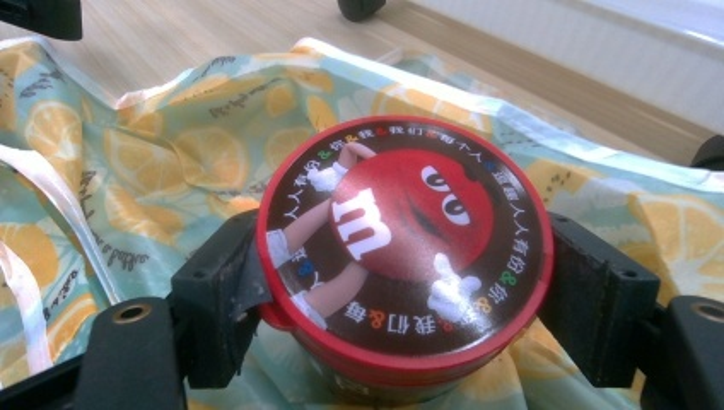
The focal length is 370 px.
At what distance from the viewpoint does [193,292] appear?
0.064m

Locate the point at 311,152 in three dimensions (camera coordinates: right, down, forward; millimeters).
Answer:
(-12, -12, 89)

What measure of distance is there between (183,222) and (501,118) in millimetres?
137

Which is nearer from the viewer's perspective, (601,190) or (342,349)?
(342,349)

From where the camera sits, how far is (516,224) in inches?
3.10

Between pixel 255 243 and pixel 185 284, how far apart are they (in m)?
0.019

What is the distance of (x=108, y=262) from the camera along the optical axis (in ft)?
0.391

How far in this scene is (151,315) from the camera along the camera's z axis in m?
0.061

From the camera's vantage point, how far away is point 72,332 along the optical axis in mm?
99

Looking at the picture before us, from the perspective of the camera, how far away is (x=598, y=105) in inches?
10.04

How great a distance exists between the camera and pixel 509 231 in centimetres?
7.8

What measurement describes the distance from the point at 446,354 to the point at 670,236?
84 mm

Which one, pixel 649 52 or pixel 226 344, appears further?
pixel 649 52

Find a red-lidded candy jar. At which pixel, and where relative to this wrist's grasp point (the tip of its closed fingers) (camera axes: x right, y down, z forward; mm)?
(403, 245), offset (0, 2, -37)

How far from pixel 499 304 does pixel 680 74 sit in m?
0.179

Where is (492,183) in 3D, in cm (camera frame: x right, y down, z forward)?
(2.9, -0.5, 8.3)

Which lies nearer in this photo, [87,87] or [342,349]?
[342,349]

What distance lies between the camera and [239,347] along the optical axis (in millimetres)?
75
